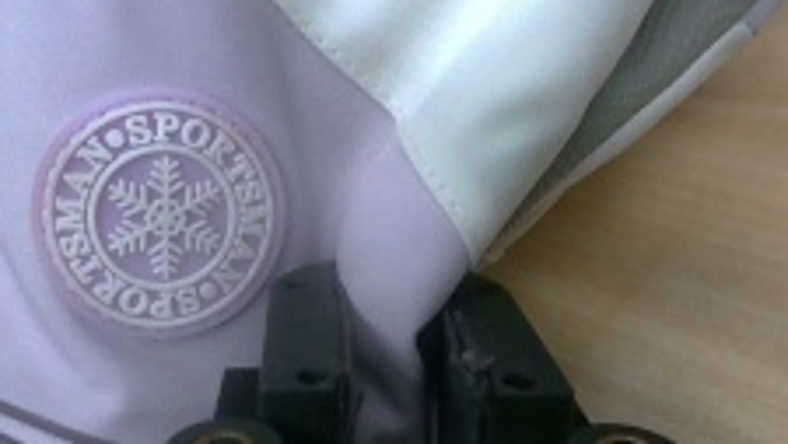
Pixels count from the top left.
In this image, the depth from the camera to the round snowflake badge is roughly 4 in.
